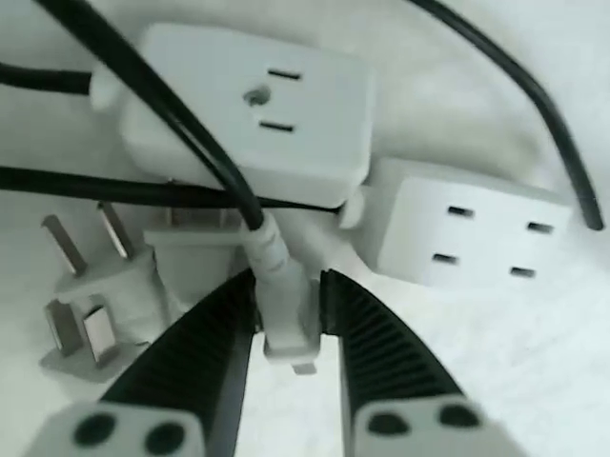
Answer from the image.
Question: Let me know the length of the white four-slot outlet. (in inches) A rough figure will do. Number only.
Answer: 2

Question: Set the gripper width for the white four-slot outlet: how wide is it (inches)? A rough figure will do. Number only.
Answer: 1

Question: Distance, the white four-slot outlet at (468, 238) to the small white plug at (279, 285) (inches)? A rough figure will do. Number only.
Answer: 2

